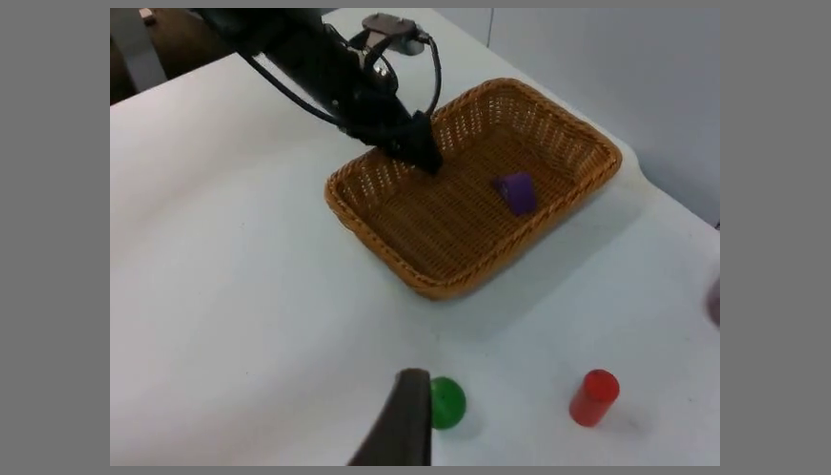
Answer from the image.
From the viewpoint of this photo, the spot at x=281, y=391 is twenty-one inches away.
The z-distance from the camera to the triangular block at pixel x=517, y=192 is twenty-six inches.
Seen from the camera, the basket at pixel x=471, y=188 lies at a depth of twenty-seven inches.
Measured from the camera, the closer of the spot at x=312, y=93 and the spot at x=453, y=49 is the spot at x=312, y=93.
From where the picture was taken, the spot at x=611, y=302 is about twenty-four inches away.
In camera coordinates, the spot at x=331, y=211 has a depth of twenty-seven inches.
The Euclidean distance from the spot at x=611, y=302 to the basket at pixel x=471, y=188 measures eight inches.
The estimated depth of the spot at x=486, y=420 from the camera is twenty-one inches.
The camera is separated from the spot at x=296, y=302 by twenty-four inches.
